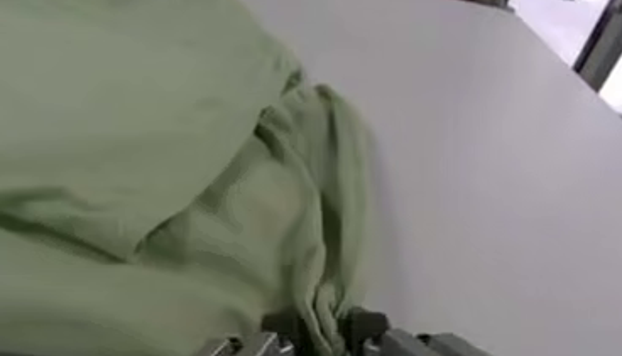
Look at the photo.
For the log: distance between point column 256, row 73 and point column 533, row 110 (centimetres)? Reply in plain English.
Answer: About 23.8 cm.
In this picture, how far from the camera is point column 502, row 208 (centimetres)? Reply in plain English.
Answer: It's about 34.4 cm away.
Need depth of point column 458, row 262 from the camera. Give it in centimetres. Reply in plain English.
Answer: It's 29.4 cm away.
Which is nearer to us in this shot, point column 71, row 206 or point column 533, row 110? Reply in plain English.
Answer: Should be point column 71, row 206.
depth of point column 191, row 188
Give it in centimetres. Reply in plain English.
Answer: I'd estimate 26.7 cm.
Depth estimate for point column 256, row 73, please. Give it in centimetres. Reply in plain English.
Answer: It's about 38.3 cm away.
Say the depth of point column 142, row 299. Give it in centimetres. Reply in plain English.
Answer: That's 23.9 cm.
Estimate how far point column 191, row 188 lies from point column 71, row 206 in the physical scene. Give it in centimetres. Reply in plain English.
Answer: roughly 5.4 cm
